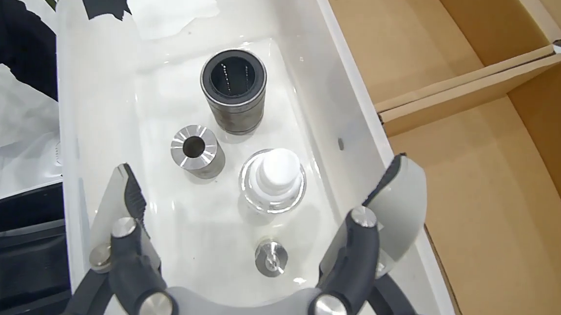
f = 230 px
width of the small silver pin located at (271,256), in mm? ~25 mm
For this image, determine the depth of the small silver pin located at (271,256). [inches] ~6.7 in
